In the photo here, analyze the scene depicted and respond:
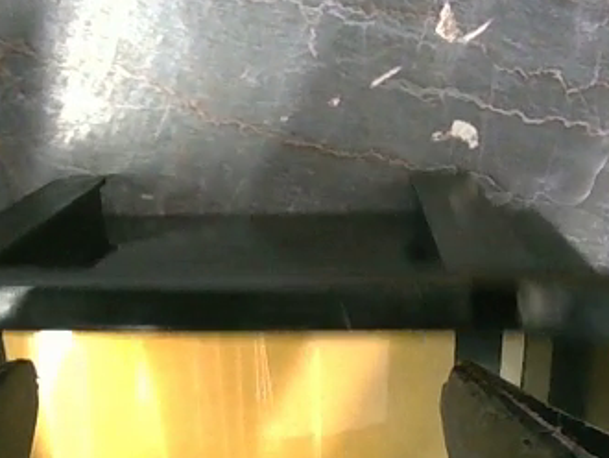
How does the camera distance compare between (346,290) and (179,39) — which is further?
(179,39)

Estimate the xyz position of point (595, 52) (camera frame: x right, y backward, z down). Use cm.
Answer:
(6.6, -17.4, -4.0)

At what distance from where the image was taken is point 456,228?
0.447 feet

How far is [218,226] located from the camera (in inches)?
7.24

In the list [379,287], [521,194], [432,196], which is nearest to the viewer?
[379,287]

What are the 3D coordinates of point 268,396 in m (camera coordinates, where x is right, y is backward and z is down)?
(-0.009, -0.178, 0.042)

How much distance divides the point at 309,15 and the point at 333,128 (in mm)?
27

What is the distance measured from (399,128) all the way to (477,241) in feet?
0.198

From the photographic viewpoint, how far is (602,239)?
18.5 centimetres

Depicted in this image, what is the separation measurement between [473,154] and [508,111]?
0.012 meters

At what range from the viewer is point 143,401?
17.9 centimetres

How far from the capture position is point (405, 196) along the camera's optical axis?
18.5 centimetres

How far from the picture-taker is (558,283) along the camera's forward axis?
107 mm

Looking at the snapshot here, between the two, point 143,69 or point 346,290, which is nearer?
point 346,290

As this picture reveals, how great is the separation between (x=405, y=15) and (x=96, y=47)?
0.245 ft

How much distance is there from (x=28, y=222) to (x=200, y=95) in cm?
5.6

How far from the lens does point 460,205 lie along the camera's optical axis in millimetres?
153

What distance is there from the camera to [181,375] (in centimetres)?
17.7

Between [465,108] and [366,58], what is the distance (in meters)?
0.027

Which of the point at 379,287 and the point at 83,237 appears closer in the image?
the point at 379,287

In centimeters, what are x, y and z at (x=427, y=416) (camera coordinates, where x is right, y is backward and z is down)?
(3.0, -17.9, 4.7)

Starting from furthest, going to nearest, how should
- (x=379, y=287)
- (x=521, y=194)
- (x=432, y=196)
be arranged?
1. (x=521, y=194)
2. (x=432, y=196)
3. (x=379, y=287)

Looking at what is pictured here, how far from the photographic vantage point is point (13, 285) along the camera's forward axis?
0.112m
